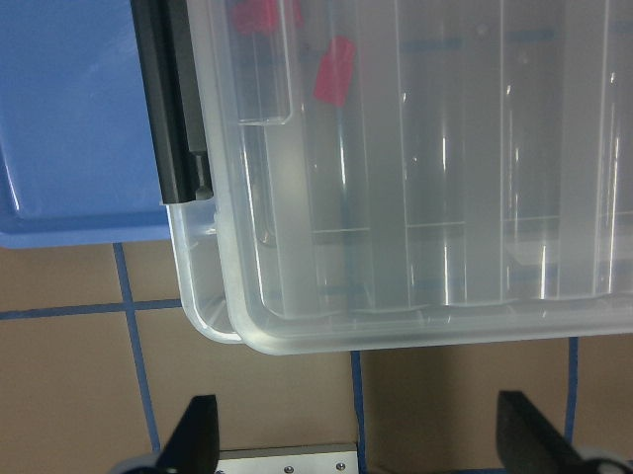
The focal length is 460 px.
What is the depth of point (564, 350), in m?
0.502
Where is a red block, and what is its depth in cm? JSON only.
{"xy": [337, 61], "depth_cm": 28.6}
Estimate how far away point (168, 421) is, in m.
0.526
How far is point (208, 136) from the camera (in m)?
0.282
